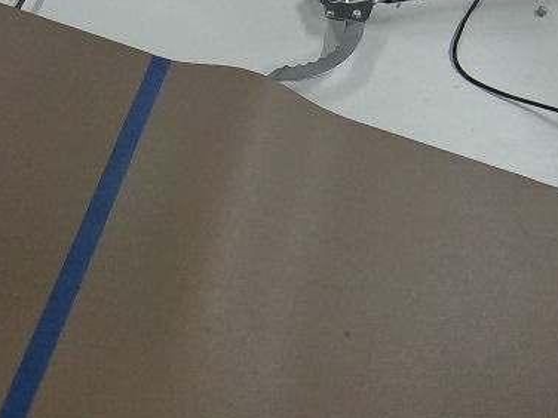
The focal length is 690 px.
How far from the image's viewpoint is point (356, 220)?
0.333 meters

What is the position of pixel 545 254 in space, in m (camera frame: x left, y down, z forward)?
(-0.132, 0.022, 0.351)

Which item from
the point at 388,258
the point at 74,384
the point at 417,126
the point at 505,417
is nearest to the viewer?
the point at 74,384

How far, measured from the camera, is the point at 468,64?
55.6 centimetres

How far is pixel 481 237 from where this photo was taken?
34.6cm

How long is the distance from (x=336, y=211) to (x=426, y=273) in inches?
2.01

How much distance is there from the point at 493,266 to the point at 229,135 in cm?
14.3

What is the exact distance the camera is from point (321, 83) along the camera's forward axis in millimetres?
510

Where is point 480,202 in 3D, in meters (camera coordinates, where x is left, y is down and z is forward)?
(-0.102, -0.004, 0.357)

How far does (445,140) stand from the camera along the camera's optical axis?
1.684 feet

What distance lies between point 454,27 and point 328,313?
1.161 ft

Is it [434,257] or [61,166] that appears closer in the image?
[61,166]

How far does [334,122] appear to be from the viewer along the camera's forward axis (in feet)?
1.176

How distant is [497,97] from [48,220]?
382 mm

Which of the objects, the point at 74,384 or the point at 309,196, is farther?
the point at 309,196

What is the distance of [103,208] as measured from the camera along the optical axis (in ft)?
0.996

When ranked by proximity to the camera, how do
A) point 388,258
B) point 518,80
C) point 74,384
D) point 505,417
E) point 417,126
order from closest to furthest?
point 74,384 < point 505,417 < point 388,258 < point 417,126 < point 518,80

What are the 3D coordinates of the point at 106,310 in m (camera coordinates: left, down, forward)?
(0.071, 0.042, 0.283)

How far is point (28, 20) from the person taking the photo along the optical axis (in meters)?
0.343

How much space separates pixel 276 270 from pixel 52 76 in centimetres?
14.4

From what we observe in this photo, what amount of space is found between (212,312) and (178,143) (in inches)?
3.38

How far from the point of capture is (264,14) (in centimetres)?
53.1

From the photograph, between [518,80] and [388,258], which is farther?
[518,80]
